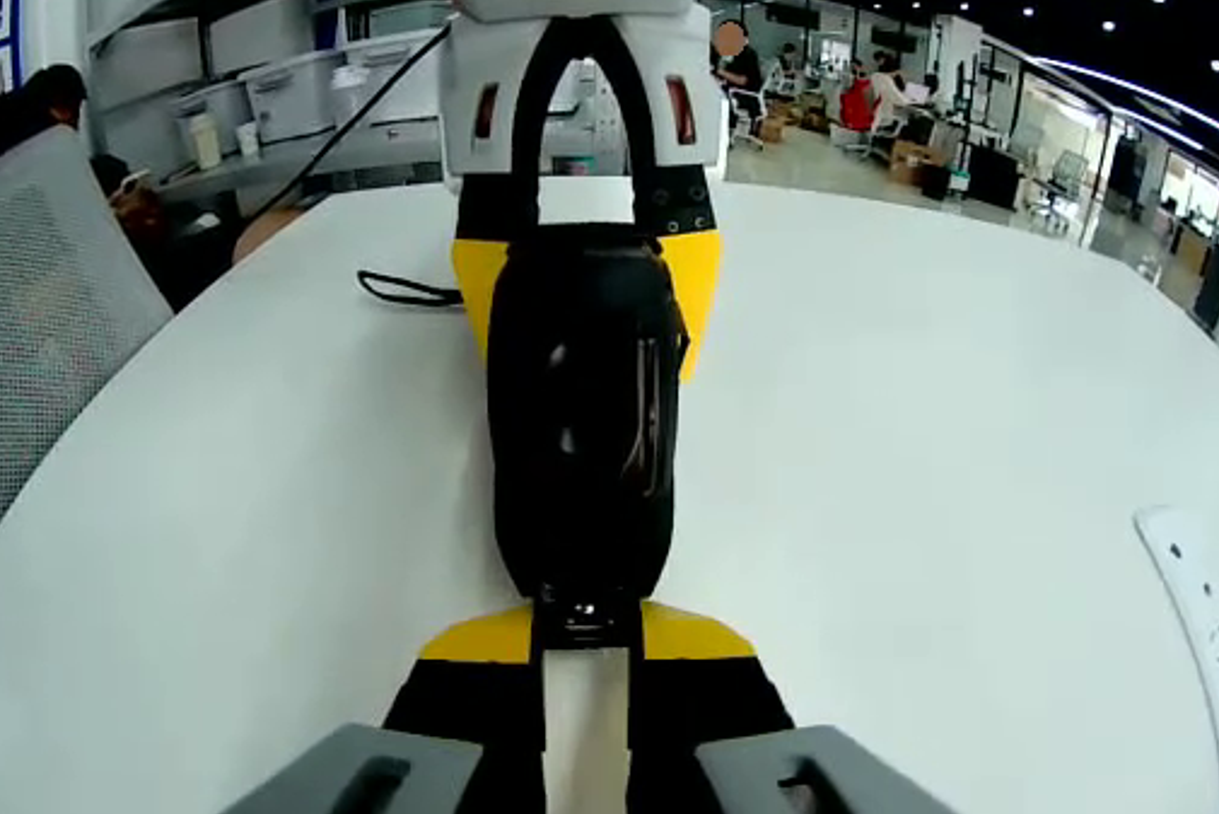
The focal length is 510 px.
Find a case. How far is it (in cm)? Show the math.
Location: (587, 387)
Opposite edges: (488, 414), (677, 414)
Size in the image = 677 - 488 = 189 px
Physical size ≈ 4.1 cm
Depth = focal length × physical size / size in the image = 510 × 4.1 / 189 = 11.1 cm
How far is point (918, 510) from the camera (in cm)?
15.5
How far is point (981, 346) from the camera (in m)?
0.247
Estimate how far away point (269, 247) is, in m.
0.374
